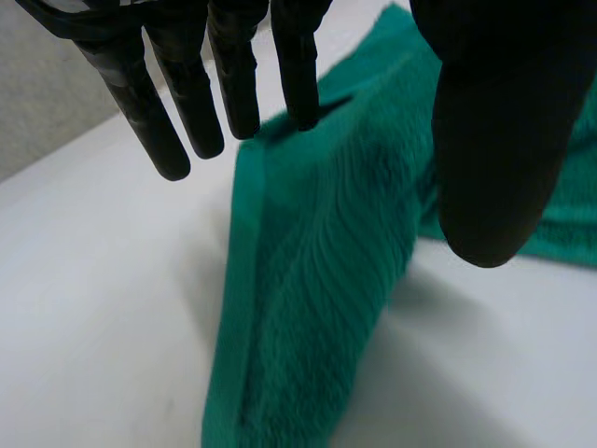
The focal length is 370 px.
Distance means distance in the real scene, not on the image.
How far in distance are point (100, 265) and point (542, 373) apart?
10.32 inches

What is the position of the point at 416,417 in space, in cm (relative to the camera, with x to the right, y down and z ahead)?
(4.8, 7.7, 14.8)

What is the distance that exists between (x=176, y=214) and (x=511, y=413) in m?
0.228

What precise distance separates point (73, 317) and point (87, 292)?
0.018 meters

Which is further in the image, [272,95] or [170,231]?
[272,95]

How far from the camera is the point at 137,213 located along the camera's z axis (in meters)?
0.287

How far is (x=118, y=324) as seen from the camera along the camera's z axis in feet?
0.689

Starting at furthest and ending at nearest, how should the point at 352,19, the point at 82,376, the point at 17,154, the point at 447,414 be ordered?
the point at 17,154 → the point at 352,19 → the point at 82,376 → the point at 447,414

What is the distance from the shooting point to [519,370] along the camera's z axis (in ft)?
0.492

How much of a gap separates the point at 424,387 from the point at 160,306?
14.6 centimetres

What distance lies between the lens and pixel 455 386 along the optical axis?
0.151m

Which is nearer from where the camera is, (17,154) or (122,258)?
(122,258)

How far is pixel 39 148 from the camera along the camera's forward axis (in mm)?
564

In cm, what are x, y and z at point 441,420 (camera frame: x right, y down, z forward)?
(5.7, 7.7, 14.5)

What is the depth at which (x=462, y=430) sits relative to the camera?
14.1 centimetres

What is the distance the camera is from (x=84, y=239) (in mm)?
290

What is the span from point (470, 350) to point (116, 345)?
0.182m

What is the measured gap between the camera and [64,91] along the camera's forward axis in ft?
1.809

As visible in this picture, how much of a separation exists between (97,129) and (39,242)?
31.0cm

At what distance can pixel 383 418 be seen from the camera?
15.1 centimetres

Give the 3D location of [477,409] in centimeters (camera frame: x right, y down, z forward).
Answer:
(7.1, 7.2, 14.4)

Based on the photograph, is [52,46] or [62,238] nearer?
[62,238]

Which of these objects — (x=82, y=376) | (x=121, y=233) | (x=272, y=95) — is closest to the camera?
(x=82, y=376)
